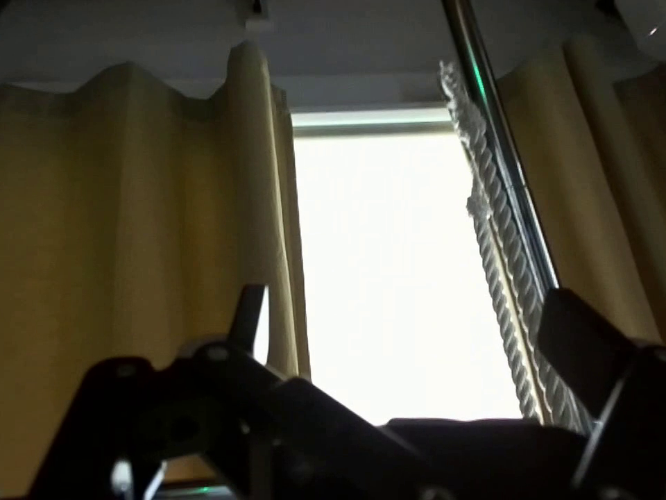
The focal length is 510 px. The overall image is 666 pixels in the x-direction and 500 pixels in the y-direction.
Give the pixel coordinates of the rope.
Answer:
(501, 292)

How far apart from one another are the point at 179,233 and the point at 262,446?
3.335ft

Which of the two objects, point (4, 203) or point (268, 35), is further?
point (268, 35)

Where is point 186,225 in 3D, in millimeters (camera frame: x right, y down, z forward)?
(-315, -53, 1075)

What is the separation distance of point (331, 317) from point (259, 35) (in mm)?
903

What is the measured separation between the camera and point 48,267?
0.998 m

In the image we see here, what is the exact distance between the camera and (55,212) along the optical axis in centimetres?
105.8

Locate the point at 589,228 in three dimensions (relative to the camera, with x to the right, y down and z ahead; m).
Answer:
(0.539, -0.046, 1.105)

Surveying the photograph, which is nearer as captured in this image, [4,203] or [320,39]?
[4,203]

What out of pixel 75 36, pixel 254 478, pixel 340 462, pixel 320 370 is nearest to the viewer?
pixel 340 462

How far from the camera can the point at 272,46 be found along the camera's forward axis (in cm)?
146.8

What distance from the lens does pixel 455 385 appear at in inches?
40.53

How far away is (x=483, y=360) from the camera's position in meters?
1.070

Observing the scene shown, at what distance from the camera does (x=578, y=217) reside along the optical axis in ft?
3.694

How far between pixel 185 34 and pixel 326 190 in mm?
673

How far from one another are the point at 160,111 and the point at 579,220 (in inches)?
38.32

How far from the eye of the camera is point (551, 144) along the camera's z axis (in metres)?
1.230

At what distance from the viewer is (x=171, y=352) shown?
906mm
